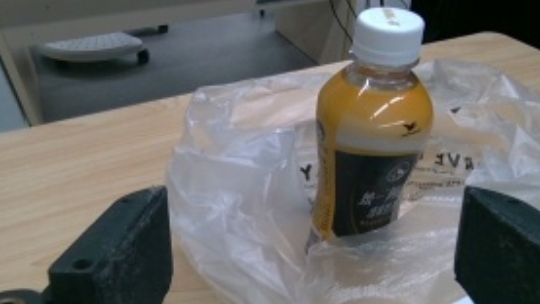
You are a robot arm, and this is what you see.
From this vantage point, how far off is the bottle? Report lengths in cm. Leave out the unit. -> 19.2
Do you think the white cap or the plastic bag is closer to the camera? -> white cap
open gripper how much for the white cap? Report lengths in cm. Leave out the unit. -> 2.7
